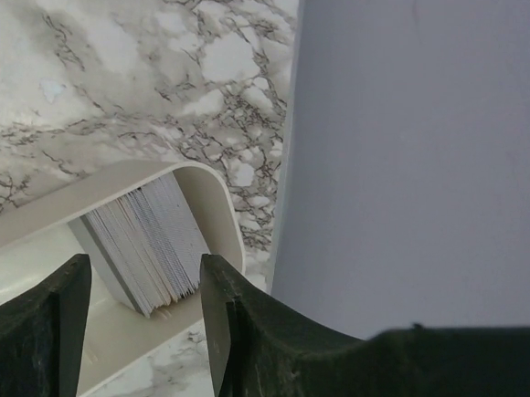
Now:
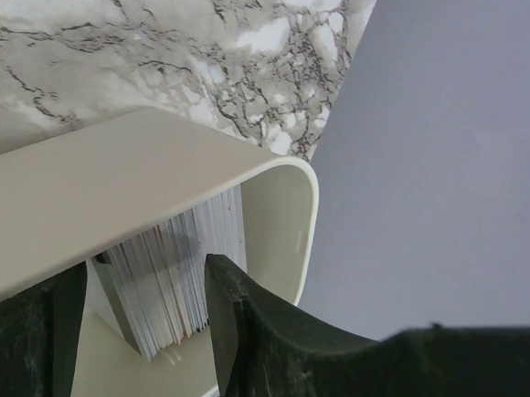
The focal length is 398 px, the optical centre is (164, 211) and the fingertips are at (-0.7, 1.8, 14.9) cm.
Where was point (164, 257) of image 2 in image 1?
[137, 236]
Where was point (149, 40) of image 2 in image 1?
[122, 121]
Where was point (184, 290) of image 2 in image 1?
[161, 264]
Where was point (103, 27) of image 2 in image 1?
[92, 120]
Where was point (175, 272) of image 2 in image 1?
[150, 248]
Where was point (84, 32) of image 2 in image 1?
[81, 124]
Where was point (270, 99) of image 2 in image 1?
[223, 142]
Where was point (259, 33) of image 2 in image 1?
[199, 102]
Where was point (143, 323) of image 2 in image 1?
[137, 288]
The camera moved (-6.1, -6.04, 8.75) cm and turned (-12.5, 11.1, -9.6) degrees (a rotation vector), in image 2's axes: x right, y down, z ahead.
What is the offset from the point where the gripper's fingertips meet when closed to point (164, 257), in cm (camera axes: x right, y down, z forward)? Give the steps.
Match in image 1: (137, 236)
Lens distortion: small
Without the rotation = (137, 236) rotated by (12.5, -11.1, 9.6) degrees = (60, 136)
Disparity in y = 136 - 257 = -121 px
Pixels from centre = 136 - 211 = -75 px
Depth = (focal length · move down - pixels from centre · move ahead) / disparity = (398 · (-6.04) - (-75) · 8.75) / (-121) = (-2403.92 - (-656.25)) / (-121) = -1747.67 / (-121) = 14.4 cm
Right of the camera = (x - centre x) · depth / focal length = (164 - 164) · 14.4 / 398 = 0.0 cm
Down from the camera = (y - centre y) · depth / focal length = (257 - 211) · 14.4 / 398 = 1.7 cm
Offset = (right, down, depth) - fingertips = (0.0, 1.7, 14.4) - (-0.7, 1.8, 14.9) = (0.7, -0.1, -0.5) cm
Between the fingers? yes
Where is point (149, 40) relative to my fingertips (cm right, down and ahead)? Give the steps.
Match in image 1: (122, 121)
Lens distortion: small
Without the rotation = (122, 121) rotated by (12.5, -11.1, 9.6) degrees = (60, 4)
Disparity in x = 60 - 149 = -89 px
Pixels from centre = 60 - 164 = -104 px
Depth = (focal length · move right - pixels from centre · move ahead) / disparity = (398 · (-6.1) - (-104) · 8.75) / (-89) = (-2427.8 - (-910)) / (-89) = -1517.8 / (-89) = 17.1 cm
Right of the camera = (x - centre x) · depth / focal length = (149 - 164) · 17.1 / 398 = -0.6 cm
Down from the camera = (y - centre y) · depth / focal length = (40 - 211) · 17.1 / 398 = -7.3 cm
Offset = (right, down, depth) - fingertips = (-0.6, -7.3, 17.1) - (-0.7, 1.8, 14.9) = (0.1, -9.1, 2.2) cm
Between the fingers? no
